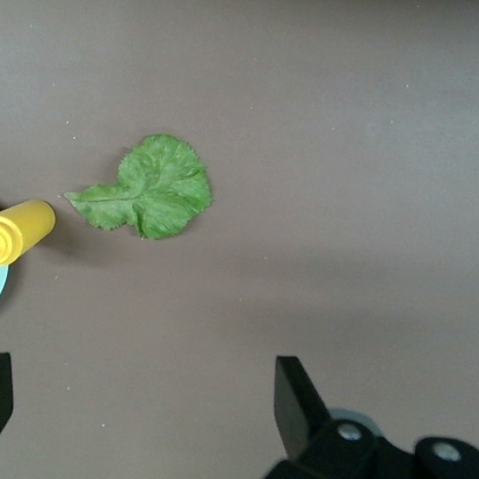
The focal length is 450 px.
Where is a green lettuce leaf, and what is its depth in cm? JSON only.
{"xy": [159, 191], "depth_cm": 54.1}
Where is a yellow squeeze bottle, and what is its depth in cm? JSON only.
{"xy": [2, 236], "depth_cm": 41.7}
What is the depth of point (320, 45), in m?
0.537
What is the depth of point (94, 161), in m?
0.546
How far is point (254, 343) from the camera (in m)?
0.575
